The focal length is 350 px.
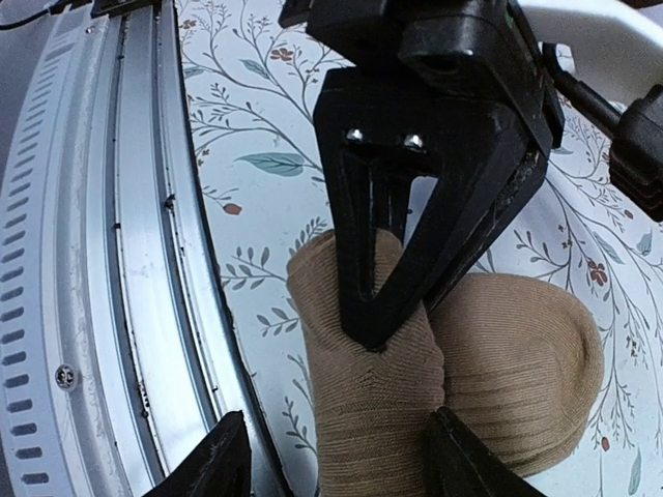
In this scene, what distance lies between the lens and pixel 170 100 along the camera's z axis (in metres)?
0.183

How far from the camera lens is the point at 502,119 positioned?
6.9 cm

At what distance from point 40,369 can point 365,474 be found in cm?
14.1

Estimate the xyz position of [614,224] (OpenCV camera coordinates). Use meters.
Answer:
(0.178, -0.014, 0.174)

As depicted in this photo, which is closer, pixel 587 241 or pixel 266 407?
pixel 266 407

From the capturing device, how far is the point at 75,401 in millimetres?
110

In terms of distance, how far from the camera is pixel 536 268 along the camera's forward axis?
0.155m

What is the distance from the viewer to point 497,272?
0.499 ft

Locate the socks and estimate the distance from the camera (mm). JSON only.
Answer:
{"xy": [378, 413], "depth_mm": 92}

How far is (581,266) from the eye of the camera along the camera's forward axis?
0.158 m

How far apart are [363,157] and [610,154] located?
0.073 metres

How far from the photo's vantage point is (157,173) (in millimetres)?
161

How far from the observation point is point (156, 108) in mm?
180

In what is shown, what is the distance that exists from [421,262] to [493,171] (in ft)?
0.100

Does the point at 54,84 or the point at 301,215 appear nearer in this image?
the point at 301,215

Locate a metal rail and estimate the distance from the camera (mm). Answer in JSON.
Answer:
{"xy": [123, 259], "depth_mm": 140}

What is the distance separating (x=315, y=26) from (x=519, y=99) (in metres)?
0.053

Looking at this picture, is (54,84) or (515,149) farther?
(54,84)

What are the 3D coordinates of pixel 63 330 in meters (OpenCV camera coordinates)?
(-0.119, 0.037, 0.121)
